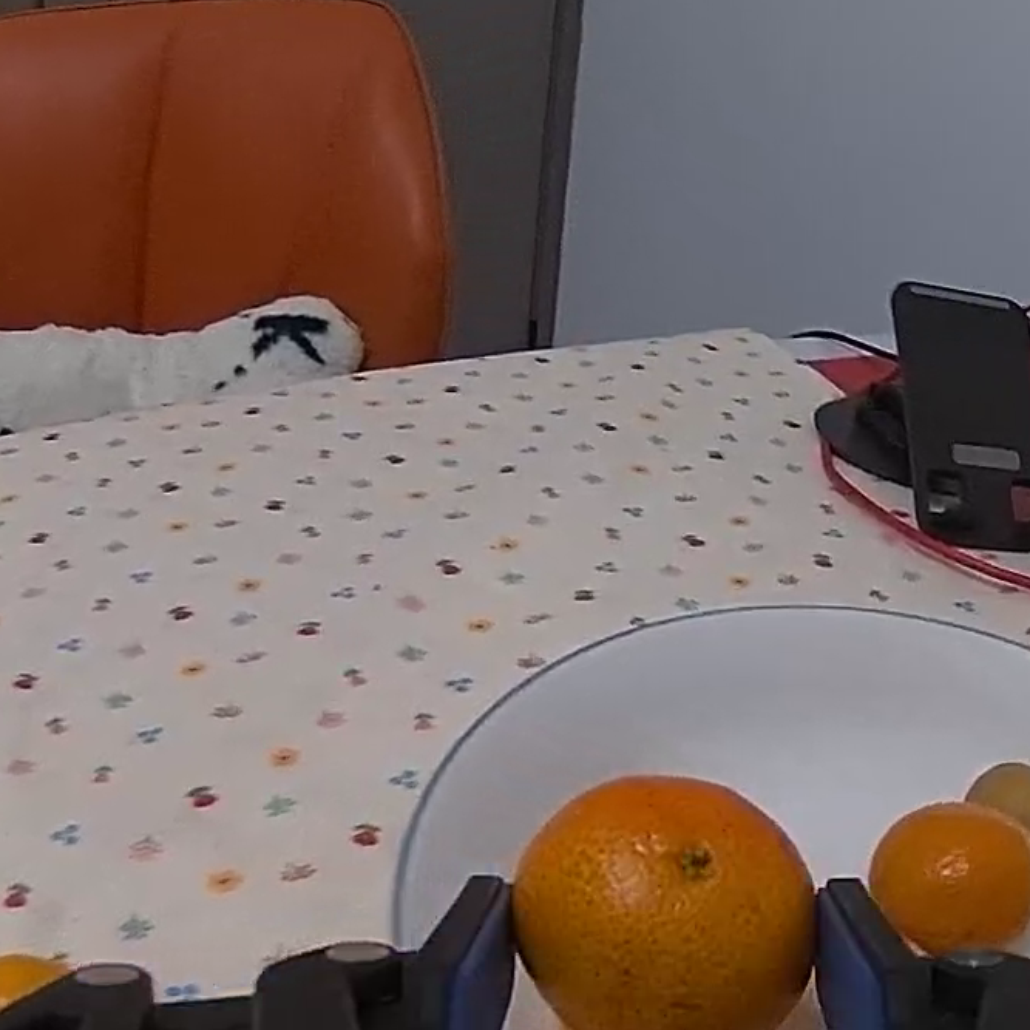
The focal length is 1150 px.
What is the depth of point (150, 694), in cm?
30.5
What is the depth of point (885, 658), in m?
0.30
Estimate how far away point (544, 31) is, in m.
1.61
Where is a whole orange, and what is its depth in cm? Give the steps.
Pixel: (661, 899)
Endpoints: (541, 993), (791, 843)
Size in the image = sqrt((791 - 541)**2 + (993 - 843)**2) = 292 px
Actual size ~ 3.8 cm
Depth = focal length * actual size / size in the image = 1150 * 3.8 / 292 = 15.0 cm
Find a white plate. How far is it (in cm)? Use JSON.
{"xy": [840, 718], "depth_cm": 29.8}
